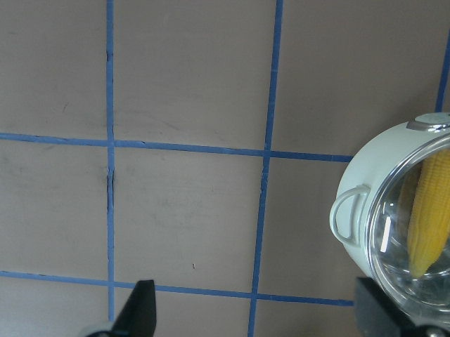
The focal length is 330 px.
Tell me whether the jaws would still fall short of the lid @ (408, 228) once pushed 190 millimetres along their axis. Yep.
tcp to the corn @ (429, 229) along the approach axis, how far
A rough figure will do. Reply in plain English. Roughly 258 millimetres.
From the wrist camera, does the lid @ (408, 228) show up left or right of the gripper? Reply in plain English. The lid @ (408, 228)? right.
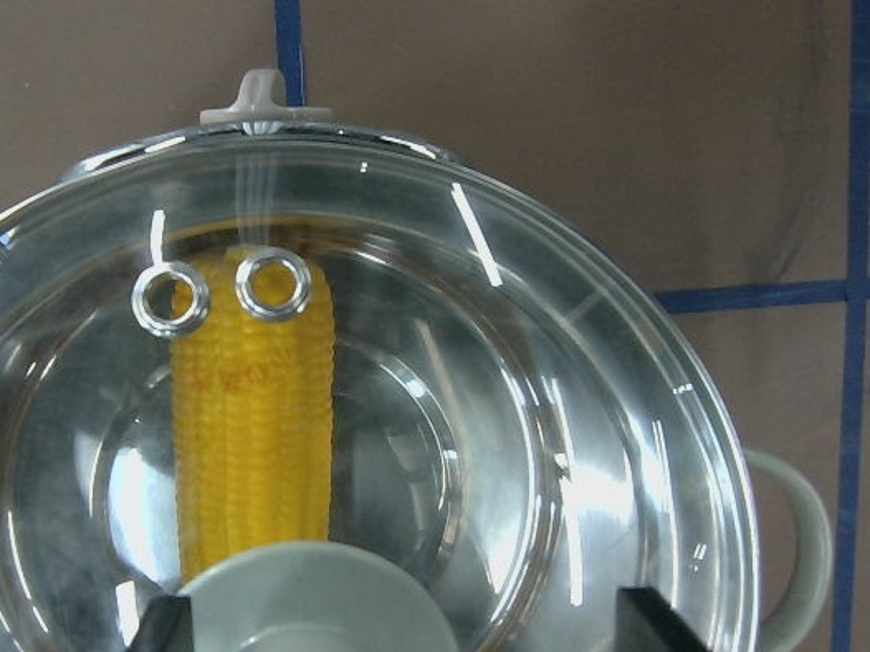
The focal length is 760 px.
Tell me whether the jaws would still fall short of the lid once pushed 120 millimetres along their axis. Nope.
tcp to the corn along the approach axis, how far
A rough figure will do. Reply in plain English. Roughly 69 millimetres.
From the wrist camera, does the corn show up left or right of the gripper? Reply in plain English. The corn? left.
